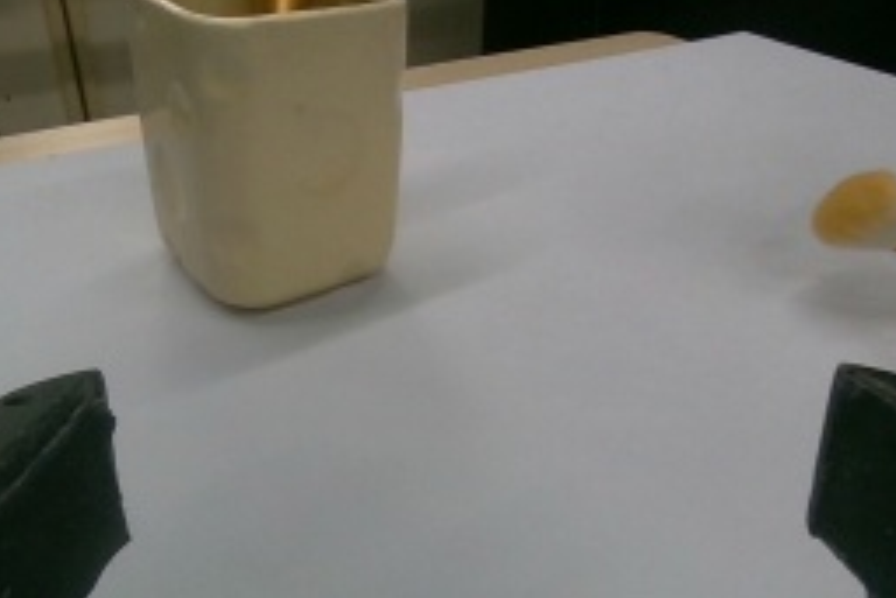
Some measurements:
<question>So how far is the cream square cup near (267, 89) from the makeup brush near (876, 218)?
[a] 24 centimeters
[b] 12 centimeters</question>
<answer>[a]</answer>
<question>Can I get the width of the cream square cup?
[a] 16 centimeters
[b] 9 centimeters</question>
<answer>[b]</answer>
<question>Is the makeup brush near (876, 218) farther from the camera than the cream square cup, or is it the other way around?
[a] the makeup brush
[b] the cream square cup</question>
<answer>[a]</answer>
